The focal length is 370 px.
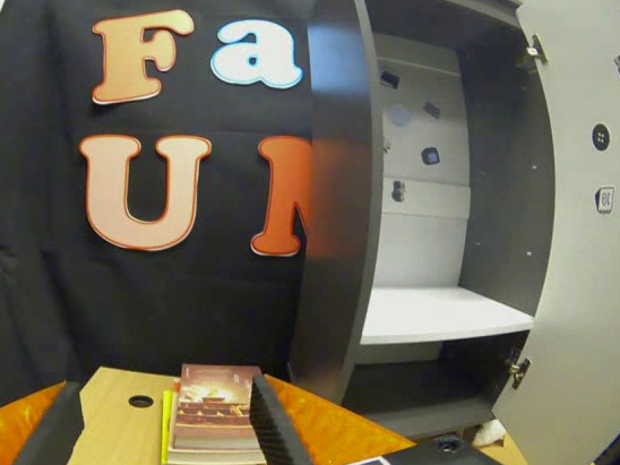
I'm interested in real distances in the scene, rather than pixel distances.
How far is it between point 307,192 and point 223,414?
1.886 feet

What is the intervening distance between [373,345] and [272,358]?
298 millimetres

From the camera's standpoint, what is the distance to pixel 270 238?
864 mm

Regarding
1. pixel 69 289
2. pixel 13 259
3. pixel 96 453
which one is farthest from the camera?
pixel 69 289

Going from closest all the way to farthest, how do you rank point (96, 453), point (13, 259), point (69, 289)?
point (96, 453) < point (13, 259) < point (69, 289)

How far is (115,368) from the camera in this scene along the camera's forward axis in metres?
0.856

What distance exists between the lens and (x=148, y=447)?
516 mm

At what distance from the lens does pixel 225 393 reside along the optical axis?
0.583 metres

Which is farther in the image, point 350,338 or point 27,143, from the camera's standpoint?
point 27,143

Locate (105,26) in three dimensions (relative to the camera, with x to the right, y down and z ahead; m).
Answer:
(-0.498, -0.662, 0.730)

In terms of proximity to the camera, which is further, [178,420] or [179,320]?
[179,320]

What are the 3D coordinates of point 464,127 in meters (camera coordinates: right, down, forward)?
(0.399, -0.267, 0.796)

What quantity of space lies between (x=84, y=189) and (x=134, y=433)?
68.6 cm

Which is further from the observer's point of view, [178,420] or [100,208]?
[100,208]

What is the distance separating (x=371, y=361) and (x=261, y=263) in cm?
37.3

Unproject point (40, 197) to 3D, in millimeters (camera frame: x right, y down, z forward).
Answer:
(-701, -107, 755)

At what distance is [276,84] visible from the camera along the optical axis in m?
0.845

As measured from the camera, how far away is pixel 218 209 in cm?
84.1

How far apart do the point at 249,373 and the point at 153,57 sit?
35.32 inches

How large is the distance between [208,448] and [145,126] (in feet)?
2.672

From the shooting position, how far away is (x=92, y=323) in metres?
0.821

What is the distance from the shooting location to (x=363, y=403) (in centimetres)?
58.9

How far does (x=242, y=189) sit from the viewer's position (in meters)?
0.845
